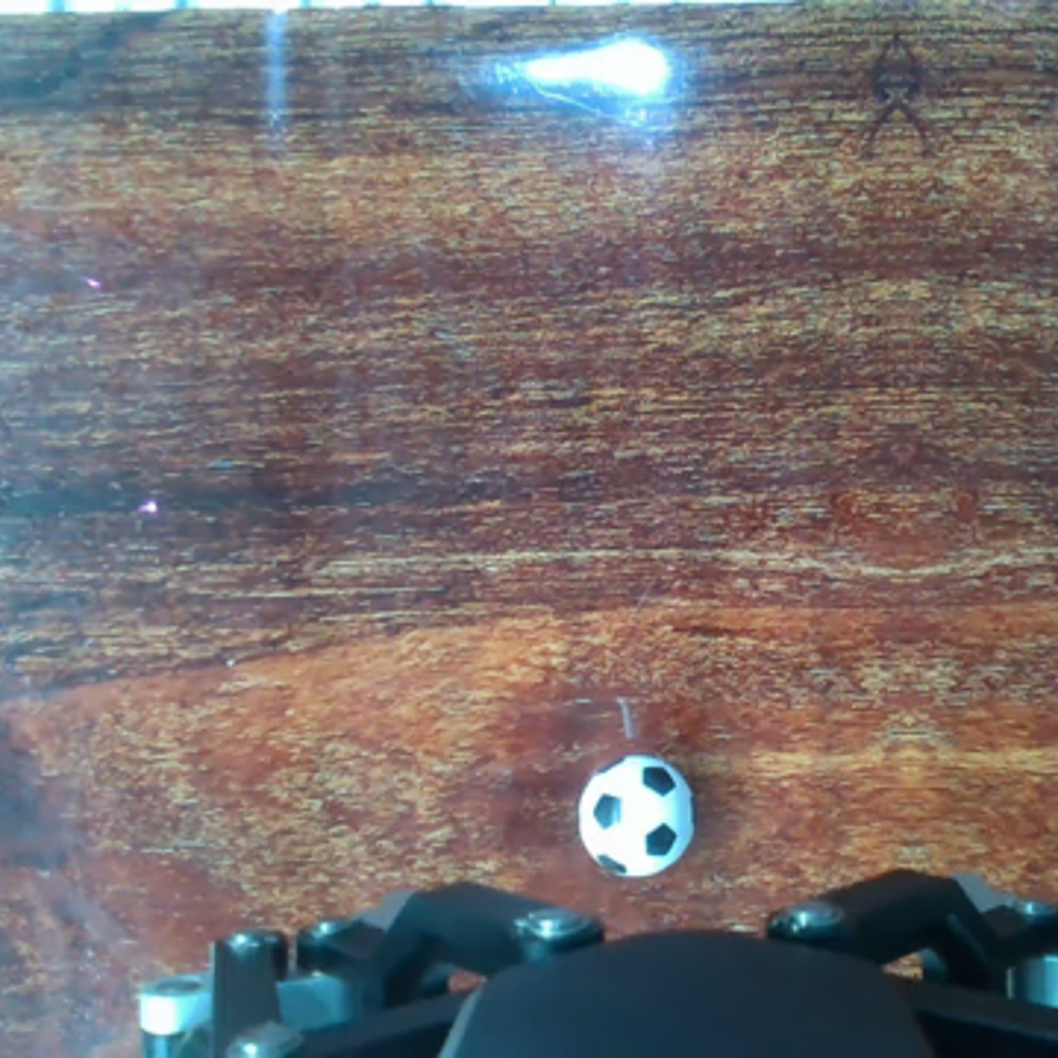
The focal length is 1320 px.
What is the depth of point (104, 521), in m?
0.420
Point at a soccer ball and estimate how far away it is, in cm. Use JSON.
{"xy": [636, 797], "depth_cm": 39.2}
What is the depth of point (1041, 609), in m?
0.427
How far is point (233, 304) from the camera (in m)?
0.421
